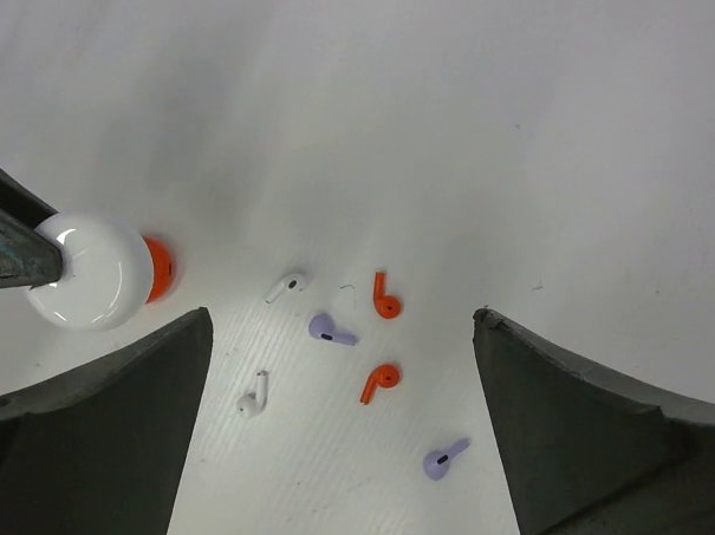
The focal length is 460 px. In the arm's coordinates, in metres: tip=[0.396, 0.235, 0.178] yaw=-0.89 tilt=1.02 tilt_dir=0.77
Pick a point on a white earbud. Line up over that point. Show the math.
White earbud: at (251, 405)
Spot straight below the gripper: (380, 320)
Gap right in the picture ~ -0.090 m
Gap up in the picture ~ -0.058 m
Picture right, in the arm's axes = (cos(yaw), sin(yaw)) = (cos(-0.89), sin(-0.89)) = (0.629, -0.777)
Picture up, in the arm's axes = (-sin(yaw), cos(yaw)) = (0.777, 0.629)
Move = gap right * picture right + gap up * picture up = -0.090 * (0.629, -0.777) + (-0.058) * (0.777, 0.629) = (-0.102, 0.033) m
New position = tip + move = (0.396, 0.235) + (-0.102, 0.033) = (0.294, 0.268) m
Length of the move = sqrt((-0.102)**2 + 0.033**2) = 0.107 m
Lined up before moving (within 0.02 m)? 0.107 >= 0.02, so no
